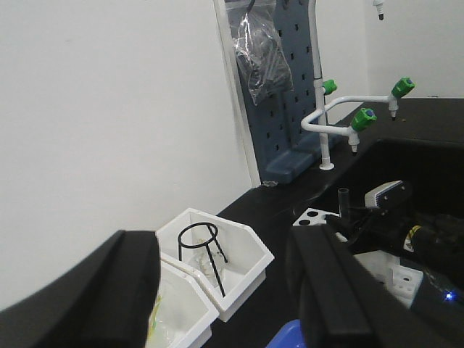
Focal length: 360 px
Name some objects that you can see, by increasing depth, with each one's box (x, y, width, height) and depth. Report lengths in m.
1. white plastic bin: [145, 261, 73, 87], 0.643 m
2. white plastic bin: [157, 208, 117, 114], 0.729 m
3. black ring stand: [178, 222, 50, 75], 0.772 m
4. clear plastic bag: [226, 0, 67, 105], 0.943 m
5. white lab faucet: [301, 0, 114, 170], 1.039 m
6. blue plastic object: [240, 0, 81, 183], 1.139 m

